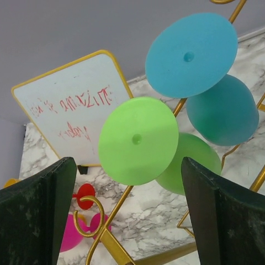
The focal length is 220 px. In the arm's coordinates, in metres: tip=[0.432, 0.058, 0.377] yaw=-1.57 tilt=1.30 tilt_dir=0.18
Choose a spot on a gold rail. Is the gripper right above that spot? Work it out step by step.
Gold rail: pixel (115, 212)
Where the gripper would land: (143, 168)
Offset right in the picture ≈ -0.038 m
Offset up in the picture ≈ -0.031 m
Picture right, in the arm's axes = (cos(yaw), sin(yaw)) = (cos(-1.57), sin(-1.57)) = (0.001, -1.000)
Picture up, in the arm's axes = (-sin(yaw), cos(yaw)) = (1.000, 0.001)
Move = offset right * picture right + offset up * picture up = -0.038 * (0.001, -1.000) + (-0.031) * (1.000, 0.001) = (-0.031, 0.038) m
New position = tip + move = (0.432, 0.058) + (-0.031, 0.038) = (0.401, 0.096) m
Distance to move = sqrt((-0.031)^2 + 0.038^2) = 0.049 m
Lined up (within 0.02 m)? 0.049 >= 0.02, so no
